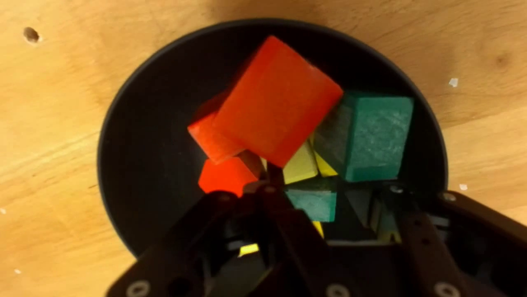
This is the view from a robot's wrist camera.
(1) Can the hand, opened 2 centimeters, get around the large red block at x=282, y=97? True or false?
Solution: false
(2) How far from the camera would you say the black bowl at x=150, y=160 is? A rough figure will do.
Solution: 19 centimeters
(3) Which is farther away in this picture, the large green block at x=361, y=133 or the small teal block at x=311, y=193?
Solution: the small teal block
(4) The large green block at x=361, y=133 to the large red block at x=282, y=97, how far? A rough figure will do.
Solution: 4 centimeters
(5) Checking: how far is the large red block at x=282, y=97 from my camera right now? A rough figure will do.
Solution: 12 centimeters
